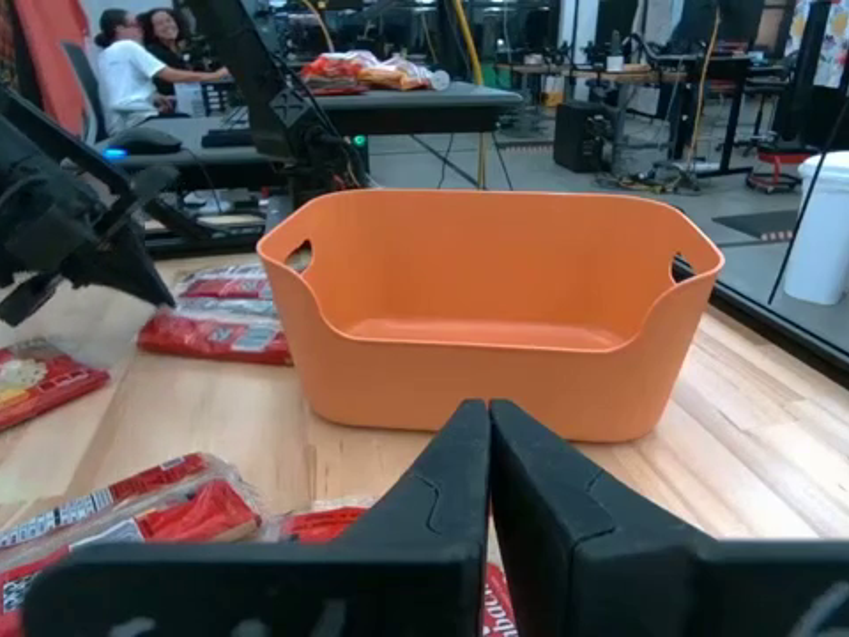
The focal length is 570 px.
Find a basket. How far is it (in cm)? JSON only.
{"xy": [471, 294], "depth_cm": 50.0}
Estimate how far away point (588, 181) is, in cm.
377.7
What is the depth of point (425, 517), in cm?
6.2
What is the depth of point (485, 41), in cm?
433.1
